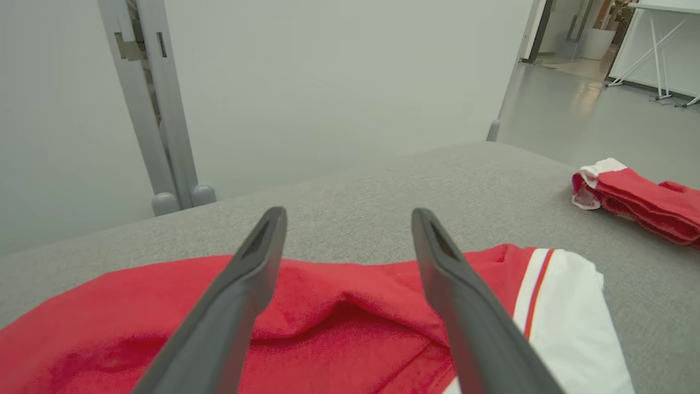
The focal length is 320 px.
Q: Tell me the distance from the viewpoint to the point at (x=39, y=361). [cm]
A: Maybe 13.5 cm.
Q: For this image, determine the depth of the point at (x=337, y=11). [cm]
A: Approximately 58.7 cm.
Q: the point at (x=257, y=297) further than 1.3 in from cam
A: yes
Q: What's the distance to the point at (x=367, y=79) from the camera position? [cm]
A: The camera is 70.0 cm from the point at (x=367, y=79).
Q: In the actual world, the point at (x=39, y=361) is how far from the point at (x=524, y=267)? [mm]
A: They're about 292 mm apart.
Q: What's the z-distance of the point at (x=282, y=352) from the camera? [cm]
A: About 16.1 cm.
